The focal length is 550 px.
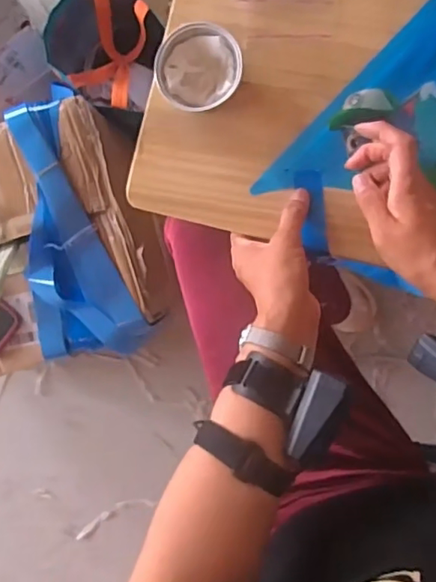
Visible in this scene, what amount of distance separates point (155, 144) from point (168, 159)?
2.1 cm

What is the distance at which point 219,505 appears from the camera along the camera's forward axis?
0.411 m

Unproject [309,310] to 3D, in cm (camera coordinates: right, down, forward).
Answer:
(8.0, 1.6, 48.6)

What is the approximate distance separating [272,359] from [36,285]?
1.492 ft

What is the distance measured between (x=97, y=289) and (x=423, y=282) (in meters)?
0.483

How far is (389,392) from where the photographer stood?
3.541ft

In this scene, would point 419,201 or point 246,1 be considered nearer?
point 419,201

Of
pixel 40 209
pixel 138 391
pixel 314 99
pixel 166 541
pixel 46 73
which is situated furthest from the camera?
pixel 138 391

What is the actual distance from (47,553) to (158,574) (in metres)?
0.941

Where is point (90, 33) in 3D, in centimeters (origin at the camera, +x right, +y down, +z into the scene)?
(-23.3, -47.2, 97.3)

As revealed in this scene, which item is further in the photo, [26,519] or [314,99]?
[26,519]

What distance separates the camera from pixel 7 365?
2.754 ft

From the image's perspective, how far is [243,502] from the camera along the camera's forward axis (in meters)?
0.414

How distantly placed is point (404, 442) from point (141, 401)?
646 millimetres

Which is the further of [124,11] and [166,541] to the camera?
[124,11]

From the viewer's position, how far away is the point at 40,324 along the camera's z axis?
0.798 m

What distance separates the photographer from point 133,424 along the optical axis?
1.151m

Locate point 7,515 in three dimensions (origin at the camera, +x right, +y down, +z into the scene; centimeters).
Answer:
(-43.8, 46.2, 119.5)

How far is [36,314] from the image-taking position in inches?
31.54

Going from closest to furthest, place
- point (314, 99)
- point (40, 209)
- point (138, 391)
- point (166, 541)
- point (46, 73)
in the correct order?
1. point (166, 541)
2. point (314, 99)
3. point (40, 209)
4. point (46, 73)
5. point (138, 391)

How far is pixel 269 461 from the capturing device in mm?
429

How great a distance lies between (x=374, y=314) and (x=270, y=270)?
0.635 metres

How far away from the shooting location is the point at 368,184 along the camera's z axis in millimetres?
485
